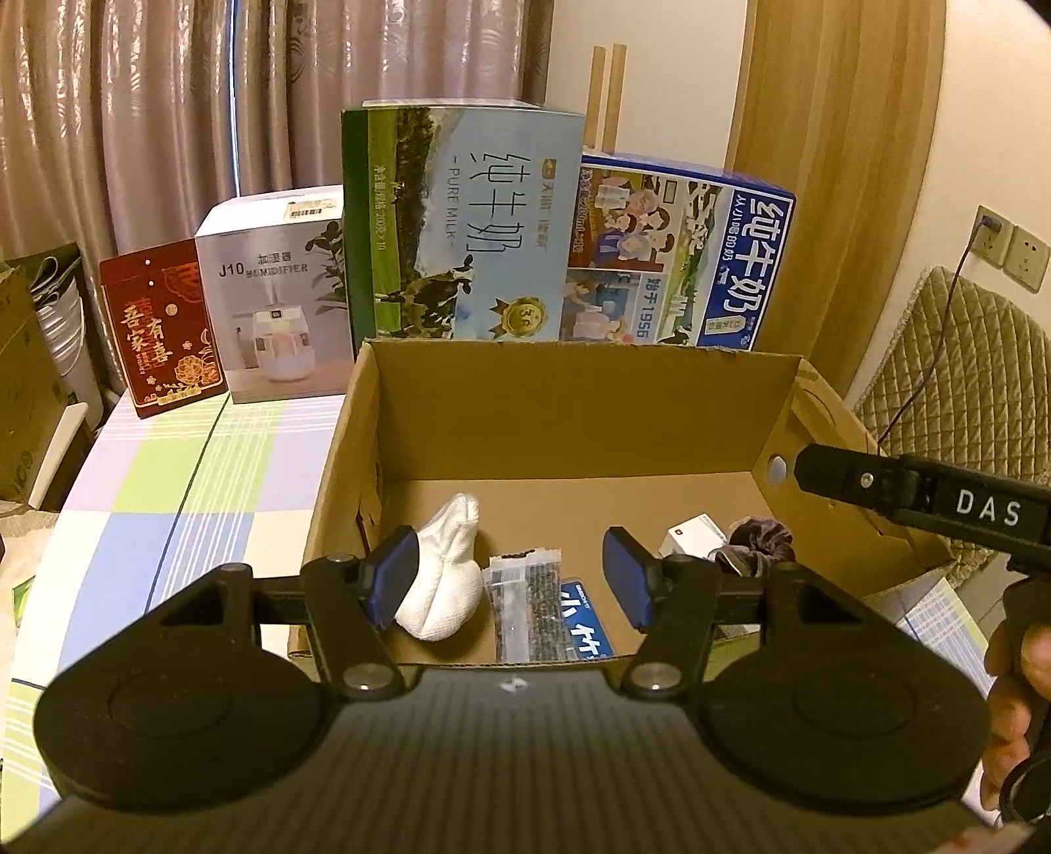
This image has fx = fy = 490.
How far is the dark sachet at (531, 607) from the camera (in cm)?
26.7
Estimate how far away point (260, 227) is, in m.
0.346
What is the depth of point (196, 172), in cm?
98.5
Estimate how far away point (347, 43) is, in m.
0.923
